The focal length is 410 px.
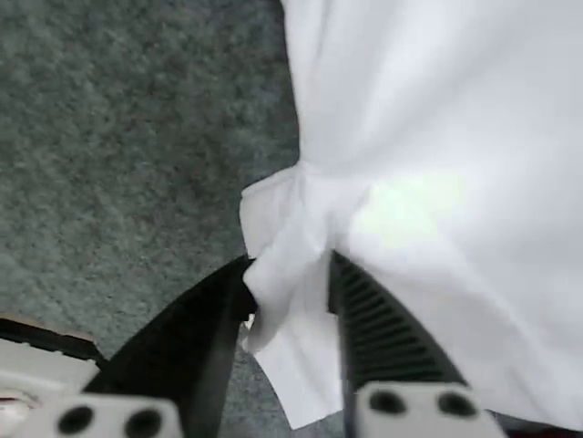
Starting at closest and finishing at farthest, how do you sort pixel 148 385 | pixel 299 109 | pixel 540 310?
pixel 148 385 < pixel 299 109 < pixel 540 310

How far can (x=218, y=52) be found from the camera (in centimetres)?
10.1

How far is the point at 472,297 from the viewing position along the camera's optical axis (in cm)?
12.8

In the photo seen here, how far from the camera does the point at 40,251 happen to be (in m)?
0.152

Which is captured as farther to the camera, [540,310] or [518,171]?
[540,310]

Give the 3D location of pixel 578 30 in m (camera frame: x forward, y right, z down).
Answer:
(0.087, 0.062, -0.039)

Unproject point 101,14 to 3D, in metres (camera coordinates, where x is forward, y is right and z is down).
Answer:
(0.100, -0.045, -0.048)

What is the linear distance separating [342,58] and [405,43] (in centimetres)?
1.4

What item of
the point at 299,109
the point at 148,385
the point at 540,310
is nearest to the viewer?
the point at 148,385

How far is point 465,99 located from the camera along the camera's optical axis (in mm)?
100

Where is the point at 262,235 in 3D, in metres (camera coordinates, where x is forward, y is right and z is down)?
(0.125, -0.007, 0.007)

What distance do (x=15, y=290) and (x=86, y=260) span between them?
0.042 metres

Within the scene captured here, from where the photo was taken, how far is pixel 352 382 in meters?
0.082

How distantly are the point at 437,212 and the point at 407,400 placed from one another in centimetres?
5.6

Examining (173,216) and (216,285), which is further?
(173,216)

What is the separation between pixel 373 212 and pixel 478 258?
3.5cm

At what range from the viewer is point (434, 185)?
0.112m

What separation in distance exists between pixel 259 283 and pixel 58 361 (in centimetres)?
12.1

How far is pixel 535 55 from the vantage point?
9.2 centimetres

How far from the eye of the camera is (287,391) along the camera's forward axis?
0.559 ft

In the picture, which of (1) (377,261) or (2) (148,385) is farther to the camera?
(1) (377,261)

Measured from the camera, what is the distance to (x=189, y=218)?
0.133 m

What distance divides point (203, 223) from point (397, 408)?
81 mm
